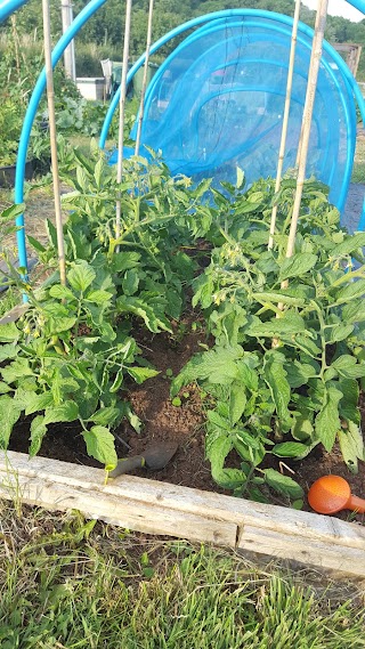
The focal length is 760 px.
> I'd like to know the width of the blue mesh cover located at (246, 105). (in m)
1.11 m
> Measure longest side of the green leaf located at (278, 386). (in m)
0.20 m
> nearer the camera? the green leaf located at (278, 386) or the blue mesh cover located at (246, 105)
the green leaf
